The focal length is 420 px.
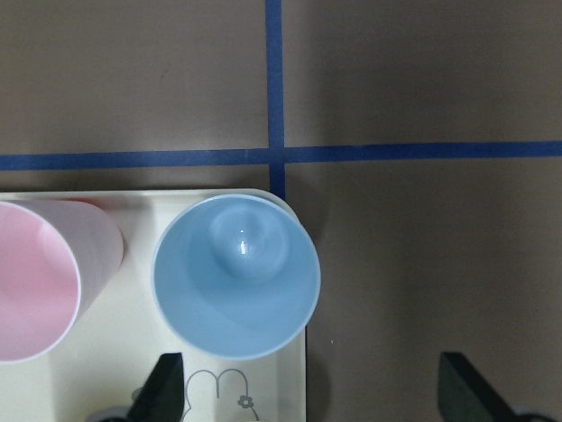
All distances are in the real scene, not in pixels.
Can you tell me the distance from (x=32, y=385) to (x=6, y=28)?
232 millimetres

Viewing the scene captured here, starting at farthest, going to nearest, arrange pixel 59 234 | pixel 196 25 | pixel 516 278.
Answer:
pixel 516 278 > pixel 196 25 > pixel 59 234

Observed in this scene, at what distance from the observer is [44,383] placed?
0.926 ft

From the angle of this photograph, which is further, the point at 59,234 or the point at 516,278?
the point at 516,278

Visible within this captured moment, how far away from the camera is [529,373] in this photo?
0.286 m

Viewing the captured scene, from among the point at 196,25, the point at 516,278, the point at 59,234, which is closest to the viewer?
the point at 59,234

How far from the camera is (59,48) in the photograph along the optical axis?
0.848ft

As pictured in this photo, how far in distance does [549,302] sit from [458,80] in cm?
16.0

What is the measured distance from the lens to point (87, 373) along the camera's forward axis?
0.926 ft

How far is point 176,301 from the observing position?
8.27 inches

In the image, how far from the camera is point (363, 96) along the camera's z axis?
263mm

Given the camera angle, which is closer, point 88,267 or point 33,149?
point 88,267

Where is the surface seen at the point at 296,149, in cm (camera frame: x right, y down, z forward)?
(1.0, -3.9, 26.7)

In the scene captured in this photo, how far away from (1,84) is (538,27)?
33.7 cm

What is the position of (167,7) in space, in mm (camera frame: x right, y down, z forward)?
(-70, -124, 256)

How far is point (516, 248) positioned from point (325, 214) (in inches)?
5.06

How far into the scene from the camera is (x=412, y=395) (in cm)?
28.7

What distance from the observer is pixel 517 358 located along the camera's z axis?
0.284 metres

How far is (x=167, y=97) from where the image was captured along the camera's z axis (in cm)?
26.2

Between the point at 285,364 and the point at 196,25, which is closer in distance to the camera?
the point at 196,25

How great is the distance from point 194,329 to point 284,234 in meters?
0.085

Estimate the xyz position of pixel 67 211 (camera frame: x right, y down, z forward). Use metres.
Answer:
(-0.110, 0.000, 0.216)

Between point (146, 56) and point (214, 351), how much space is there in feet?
0.593
